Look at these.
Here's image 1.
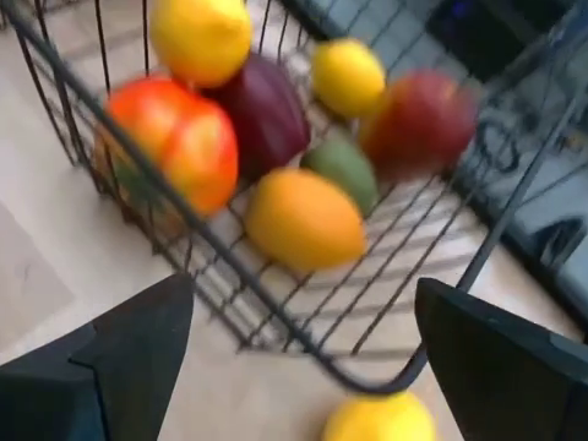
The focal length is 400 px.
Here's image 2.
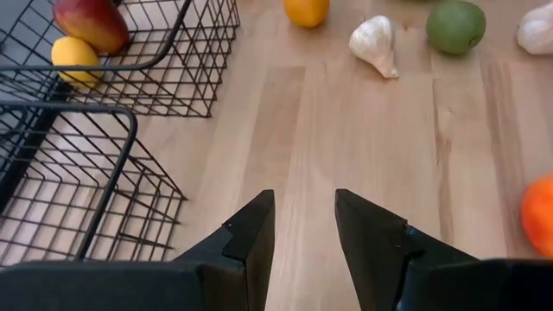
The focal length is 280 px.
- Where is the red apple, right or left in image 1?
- right
